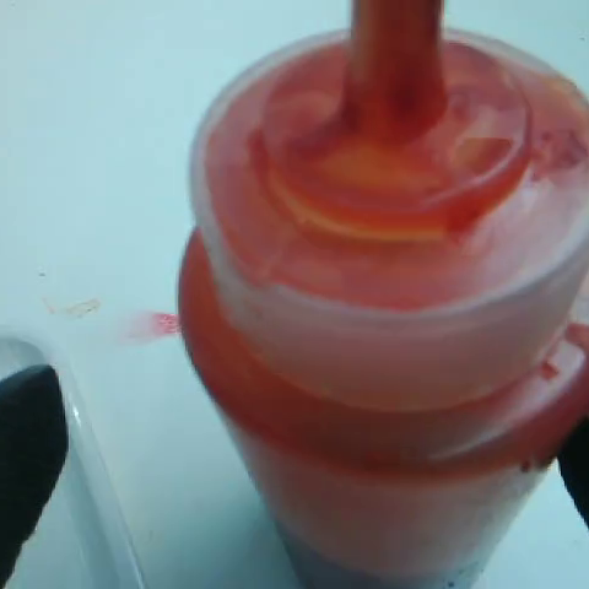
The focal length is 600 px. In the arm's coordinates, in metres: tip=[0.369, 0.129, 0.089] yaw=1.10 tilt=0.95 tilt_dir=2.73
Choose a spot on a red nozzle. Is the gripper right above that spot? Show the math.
Red nozzle: pixel (396, 63)
Spot straight below the gripper: (309, 440)
Gap right in the picture ≈ 0.014 m
Gap up in the picture ≈ 0.019 m
Picture right, in the arm's axes = (cos(yaw), sin(yaw)) = (cos(1.10), sin(1.10)) = (0.454, 0.891)
Picture up, in the arm's axes = (-sin(yaw), cos(yaw)) = (-0.891, 0.454)
Move = gap right × picture right + gap up × picture up = 0.014 × (0.454, 0.891) + 0.019 × (-0.891, 0.454) = (-0.011, 0.021) m
Goal = tip + move = (0.369, 0.129) + (-0.011, 0.021) = (0.358, 0.150) m
Distance to move = √((-0.011)² + 0.021²) = 0.024 m
Lined up (within 0.02 m)? 0.024 ≥ 0.02, so no
